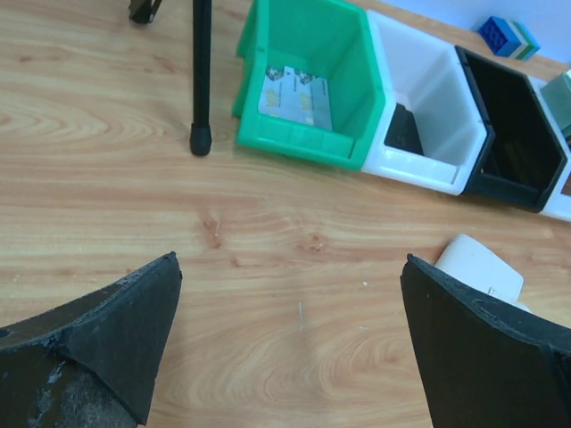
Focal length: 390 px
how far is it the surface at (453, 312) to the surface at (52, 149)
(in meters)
I get 0.30m.
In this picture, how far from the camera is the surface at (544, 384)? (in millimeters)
It's 64mm away.
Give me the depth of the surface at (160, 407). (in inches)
Looks like 9in.
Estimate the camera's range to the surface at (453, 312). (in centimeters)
Estimated at 10cm.
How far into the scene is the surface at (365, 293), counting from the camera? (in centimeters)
The camera is 33cm from the surface at (365, 293).
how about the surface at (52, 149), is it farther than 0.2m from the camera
yes
